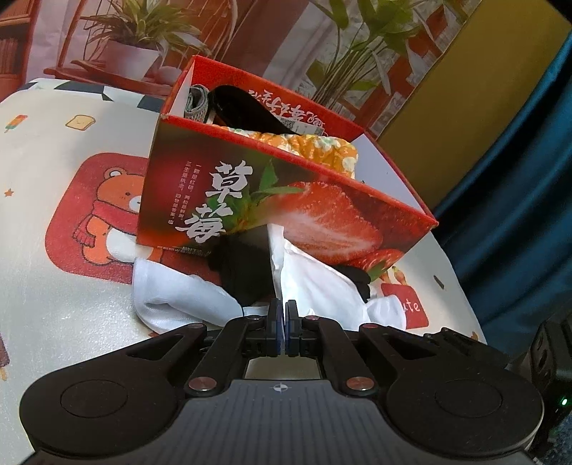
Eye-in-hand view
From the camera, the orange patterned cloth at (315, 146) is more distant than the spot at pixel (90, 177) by 0.071 meters.
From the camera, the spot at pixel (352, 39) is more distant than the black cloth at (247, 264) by 0.269 meters.
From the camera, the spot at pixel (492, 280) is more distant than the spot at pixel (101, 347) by 0.342 meters.
